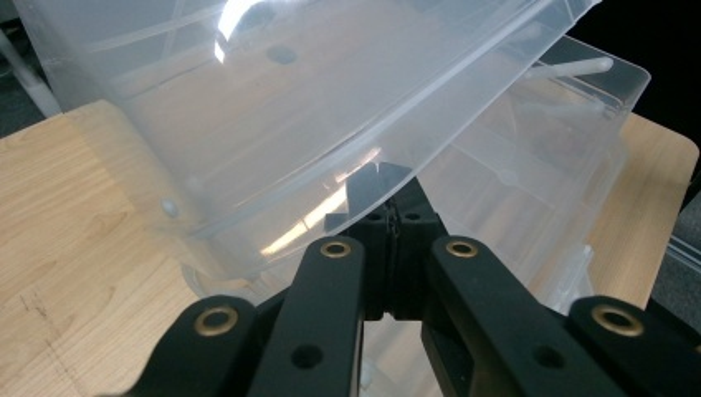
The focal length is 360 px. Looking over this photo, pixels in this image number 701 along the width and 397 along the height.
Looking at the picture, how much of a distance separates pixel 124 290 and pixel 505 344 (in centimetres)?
32.9

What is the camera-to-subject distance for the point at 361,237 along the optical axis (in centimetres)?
9.0

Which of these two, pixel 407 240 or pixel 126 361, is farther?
pixel 126 361

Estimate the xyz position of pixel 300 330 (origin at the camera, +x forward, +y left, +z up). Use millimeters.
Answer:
(56, 8, -20)

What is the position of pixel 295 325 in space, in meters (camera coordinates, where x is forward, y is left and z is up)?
(0.057, 0.009, -0.020)

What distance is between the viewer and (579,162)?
41.8cm

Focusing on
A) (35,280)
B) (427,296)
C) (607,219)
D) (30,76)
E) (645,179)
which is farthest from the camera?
(30,76)

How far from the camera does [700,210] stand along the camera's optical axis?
4.092 ft

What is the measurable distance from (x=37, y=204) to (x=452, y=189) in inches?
16.12

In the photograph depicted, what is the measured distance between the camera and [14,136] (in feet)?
1.280

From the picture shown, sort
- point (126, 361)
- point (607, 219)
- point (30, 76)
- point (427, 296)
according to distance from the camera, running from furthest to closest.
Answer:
point (30, 76) → point (607, 219) → point (126, 361) → point (427, 296)

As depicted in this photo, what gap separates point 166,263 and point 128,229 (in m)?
0.056

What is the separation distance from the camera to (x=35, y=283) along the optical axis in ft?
0.973

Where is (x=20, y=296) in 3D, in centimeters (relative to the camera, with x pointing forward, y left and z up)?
(28.9, 26.8, -8.0)

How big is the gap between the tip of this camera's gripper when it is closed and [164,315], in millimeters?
256

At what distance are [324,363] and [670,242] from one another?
4.991 ft

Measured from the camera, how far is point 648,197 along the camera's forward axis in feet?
1.310

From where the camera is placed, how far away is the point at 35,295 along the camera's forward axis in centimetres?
29.1

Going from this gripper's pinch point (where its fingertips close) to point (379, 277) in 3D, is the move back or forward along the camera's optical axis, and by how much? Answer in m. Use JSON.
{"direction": "back", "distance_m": 0.023}

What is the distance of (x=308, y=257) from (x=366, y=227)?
1.9 cm

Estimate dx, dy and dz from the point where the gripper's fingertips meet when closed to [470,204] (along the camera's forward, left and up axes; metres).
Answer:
(0.259, -0.114, -0.004)

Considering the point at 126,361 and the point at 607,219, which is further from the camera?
the point at 607,219

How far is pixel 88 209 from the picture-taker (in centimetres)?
34.2

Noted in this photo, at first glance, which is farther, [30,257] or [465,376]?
[30,257]

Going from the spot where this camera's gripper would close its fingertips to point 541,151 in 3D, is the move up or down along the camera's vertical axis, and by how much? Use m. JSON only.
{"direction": "up", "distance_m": 0.058}

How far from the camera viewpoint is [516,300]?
0.202ft

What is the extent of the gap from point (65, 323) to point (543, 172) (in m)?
0.476
